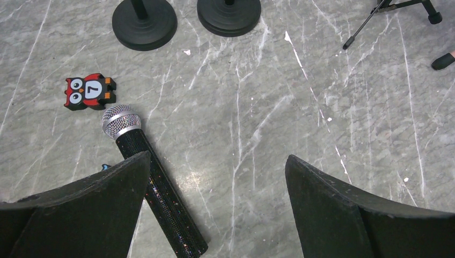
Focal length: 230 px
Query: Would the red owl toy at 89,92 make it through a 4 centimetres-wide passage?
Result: no
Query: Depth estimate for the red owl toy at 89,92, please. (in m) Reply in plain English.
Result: The red owl toy at 89,92 lies at roughly 0.348 metres from the camera.
